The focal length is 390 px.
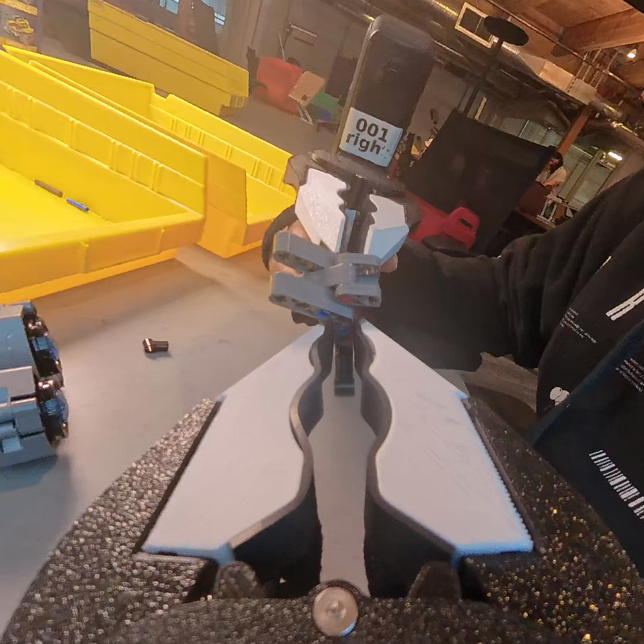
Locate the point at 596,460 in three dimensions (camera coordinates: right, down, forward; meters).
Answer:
(0.177, 0.090, 0.230)

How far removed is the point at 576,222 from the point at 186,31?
5189mm

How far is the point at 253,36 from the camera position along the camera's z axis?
481.3cm

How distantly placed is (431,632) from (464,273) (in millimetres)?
433

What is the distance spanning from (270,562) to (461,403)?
5.5 centimetres

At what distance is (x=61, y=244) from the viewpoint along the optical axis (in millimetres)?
266

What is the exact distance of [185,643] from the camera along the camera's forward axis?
46 millimetres

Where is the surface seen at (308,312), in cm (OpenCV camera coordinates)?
(-0.4, -0.2, 13.6)

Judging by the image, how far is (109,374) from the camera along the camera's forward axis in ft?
0.827

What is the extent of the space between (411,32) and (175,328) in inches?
10.00

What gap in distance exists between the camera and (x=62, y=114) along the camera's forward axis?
1.354ft

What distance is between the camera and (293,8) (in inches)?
197.82

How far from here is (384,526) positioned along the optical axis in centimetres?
6.7

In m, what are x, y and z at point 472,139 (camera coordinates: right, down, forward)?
(0.522, -0.610, 1.380)

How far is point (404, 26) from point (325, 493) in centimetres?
28.5

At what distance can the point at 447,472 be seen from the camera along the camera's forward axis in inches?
2.87

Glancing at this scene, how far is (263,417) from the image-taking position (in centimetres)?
9.0
